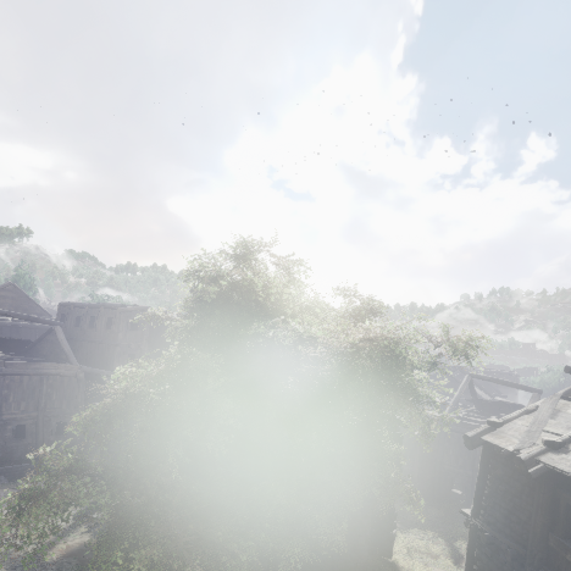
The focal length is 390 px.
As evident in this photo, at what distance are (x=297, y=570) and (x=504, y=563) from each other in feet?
24.6

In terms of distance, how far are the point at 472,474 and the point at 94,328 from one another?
2975cm

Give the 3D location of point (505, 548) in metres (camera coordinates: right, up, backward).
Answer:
(6.59, -7.89, -10.59)

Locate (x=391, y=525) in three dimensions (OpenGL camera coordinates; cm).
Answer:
(485, -1107, -1660)

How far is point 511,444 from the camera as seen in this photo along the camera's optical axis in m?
10.9

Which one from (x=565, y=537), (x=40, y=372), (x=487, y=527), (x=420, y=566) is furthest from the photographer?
(x=40, y=372)

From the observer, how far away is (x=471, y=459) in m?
24.2

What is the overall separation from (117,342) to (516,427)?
26.8 metres

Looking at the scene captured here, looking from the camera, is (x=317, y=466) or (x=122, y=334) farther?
(x=122, y=334)

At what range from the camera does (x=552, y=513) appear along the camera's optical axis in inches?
377

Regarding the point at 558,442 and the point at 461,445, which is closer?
the point at 558,442

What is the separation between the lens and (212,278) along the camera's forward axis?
7991 millimetres

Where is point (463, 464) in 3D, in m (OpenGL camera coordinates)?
(11.91, -12.07, -24.47)

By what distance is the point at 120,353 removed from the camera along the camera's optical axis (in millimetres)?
29671

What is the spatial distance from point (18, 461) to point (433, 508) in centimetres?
2543

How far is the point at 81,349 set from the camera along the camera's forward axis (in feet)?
105

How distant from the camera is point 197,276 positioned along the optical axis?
846 cm

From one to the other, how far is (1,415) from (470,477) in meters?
29.2

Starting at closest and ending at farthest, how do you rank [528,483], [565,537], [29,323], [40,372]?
[565,537]
[528,483]
[40,372]
[29,323]

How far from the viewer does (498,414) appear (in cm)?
3060

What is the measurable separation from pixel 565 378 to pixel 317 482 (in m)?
70.4

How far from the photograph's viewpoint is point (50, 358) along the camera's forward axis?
95.6 feet

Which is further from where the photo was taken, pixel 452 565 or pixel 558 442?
pixel 452 565
